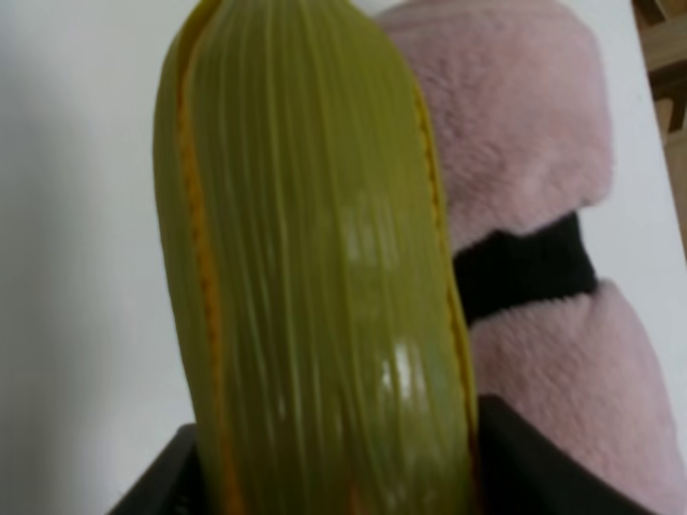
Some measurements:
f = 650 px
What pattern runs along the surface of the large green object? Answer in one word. Stripes
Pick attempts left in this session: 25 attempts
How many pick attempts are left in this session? There are 25 attempts left in this session.
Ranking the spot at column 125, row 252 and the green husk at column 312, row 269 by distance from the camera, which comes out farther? the spot at column 125, row 252
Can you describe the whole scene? A green, husk-like object with yellowish stitched-looking edges fills the middle of the view, with dark gripper parts at the bottom. Behind it on a white surface lies a fuzzy pink item with a black band around its middle. A bit of something wooden shows at the upper right.
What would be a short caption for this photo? Green corn husk beside pink fabric
